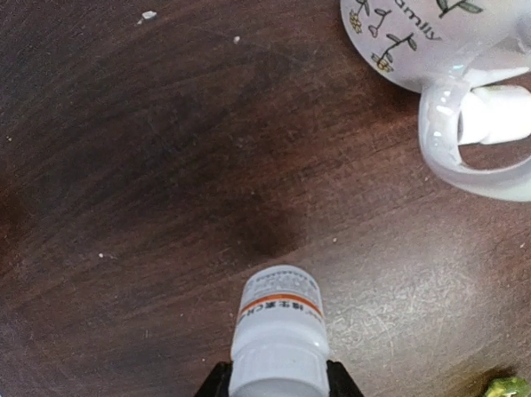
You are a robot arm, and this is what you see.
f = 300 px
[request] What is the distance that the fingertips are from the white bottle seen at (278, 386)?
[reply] 1.9 centimetres
